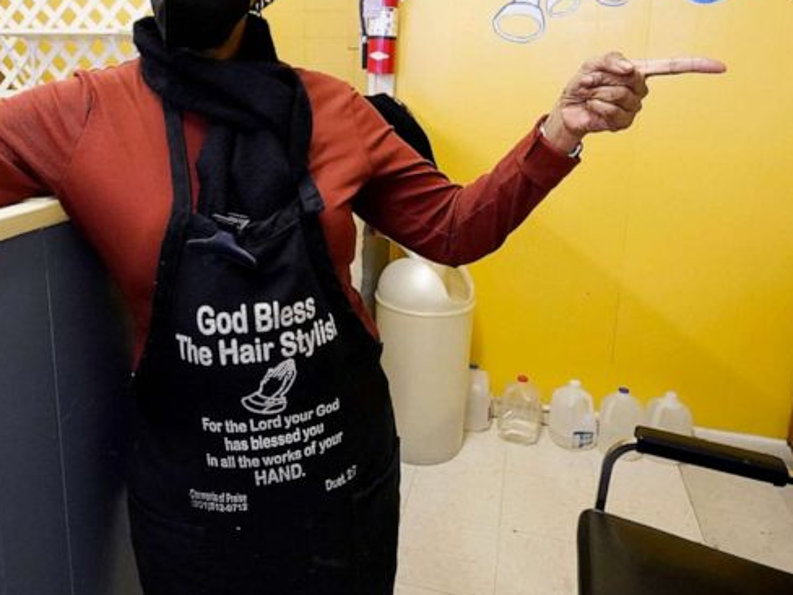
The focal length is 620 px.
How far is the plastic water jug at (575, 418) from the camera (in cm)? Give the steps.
Opposite edges: (572, 379), (572, 449)
True size ≈ 25.5 cm
Size in pixels = 449 - 379 = 70 px
Distance from the camera = focal length × true size / size in pixels = 620 × 25.5 / 70 = 225.9 cm
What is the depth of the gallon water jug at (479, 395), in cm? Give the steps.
Opposite edges: (479, 366), (477, 432)
True size ≈ 25.1 cm
Size in pixels = √((479 - 477)² + (432 - 366)²) = 66 px
Distance from the camera = focal length × true size / size in pixels = 620 × 25.1 / 66 = 235.8 cm
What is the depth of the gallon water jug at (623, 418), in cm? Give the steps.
Opposite edges: (620, 387), (620, 441)
True size ≈ 19.6 cm
Size in pixels = 441 - 387 = 54 px
Distance from the camera = focal length × true size / size in pixels = 620 × 19.6 / 54 = 225.0 cm
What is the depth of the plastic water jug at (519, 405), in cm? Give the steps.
Opposite edges: (521, 374), (521, 444)
True size ≈ 26.1 cm
Size in pixels = 444 - 374 = 70 px
Distance from the camera = focal length × true size / size in pixels = 620 × 26.1 / 70 = 231.2 cm
